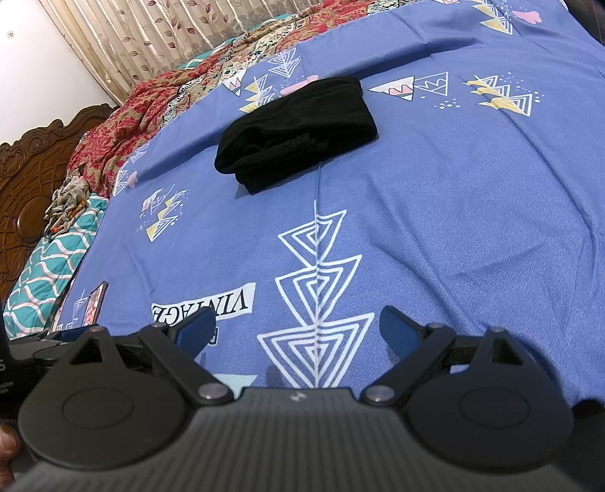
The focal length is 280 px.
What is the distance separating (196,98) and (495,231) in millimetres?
849

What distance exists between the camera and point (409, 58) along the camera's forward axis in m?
0.411

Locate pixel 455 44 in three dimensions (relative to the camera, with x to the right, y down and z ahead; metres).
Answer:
(0.320, -0.373, 0.378)

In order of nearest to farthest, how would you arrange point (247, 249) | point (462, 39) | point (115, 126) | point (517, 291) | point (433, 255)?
point (517, 291) < point (433, 255) < point (247, 249) < point (462, 39) < point (115, 126)

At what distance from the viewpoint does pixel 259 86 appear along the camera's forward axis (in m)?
0.552

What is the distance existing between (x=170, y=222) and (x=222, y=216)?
0.459ft

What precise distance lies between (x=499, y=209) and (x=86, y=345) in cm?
26.0

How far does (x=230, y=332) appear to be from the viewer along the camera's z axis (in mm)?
230

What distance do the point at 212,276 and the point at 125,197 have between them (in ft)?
2.058

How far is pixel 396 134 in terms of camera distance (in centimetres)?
28.9

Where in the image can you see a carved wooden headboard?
(27, 181)

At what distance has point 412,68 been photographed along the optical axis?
40.1cm

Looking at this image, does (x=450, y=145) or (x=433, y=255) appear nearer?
(x=433, y=255)

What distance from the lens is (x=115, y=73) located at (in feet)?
5.176

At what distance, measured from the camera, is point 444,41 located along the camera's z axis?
0.378 metres

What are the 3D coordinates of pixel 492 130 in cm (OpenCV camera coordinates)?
(21.4, -10.9, 22.2)

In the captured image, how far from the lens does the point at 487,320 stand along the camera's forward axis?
133mm

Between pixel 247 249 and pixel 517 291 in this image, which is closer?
pixel 517 291
